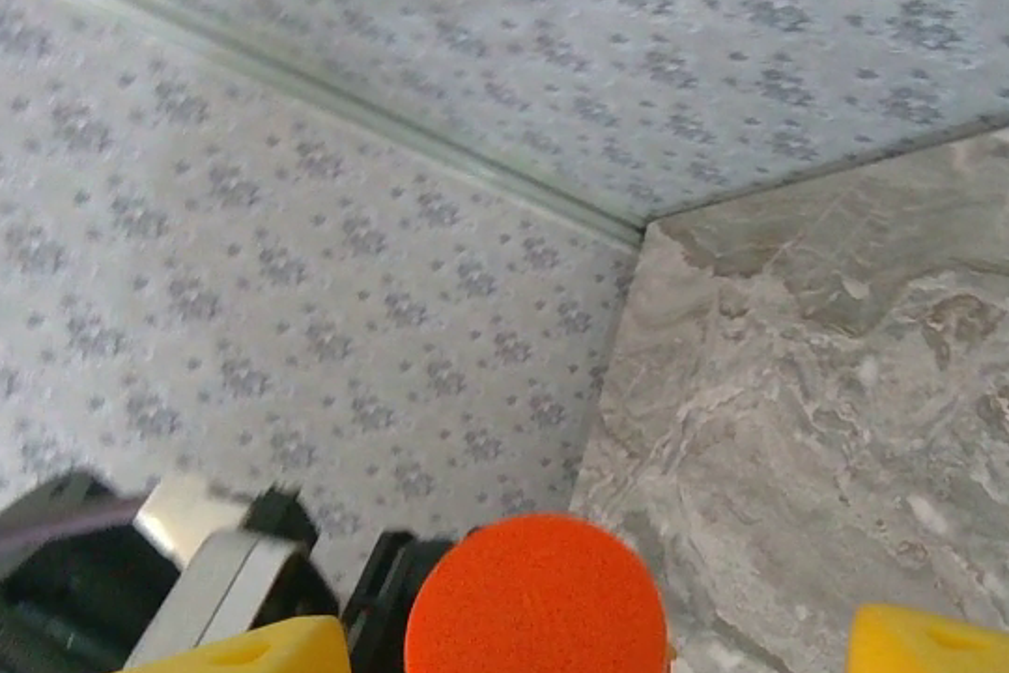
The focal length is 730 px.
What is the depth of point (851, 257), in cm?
55.4
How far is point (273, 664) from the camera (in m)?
0.076
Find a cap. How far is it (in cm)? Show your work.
Location: (535, 638)
Edge pixels: (404, 665), (669, 665)
Size in pixels = 669 - 404 = 265 px
Physical size ≈ 5.1 cm
Distance = focal length · physical size / size in pixels = 730 · 5.1 / 265 = 14.0 cm
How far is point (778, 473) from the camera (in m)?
0.552
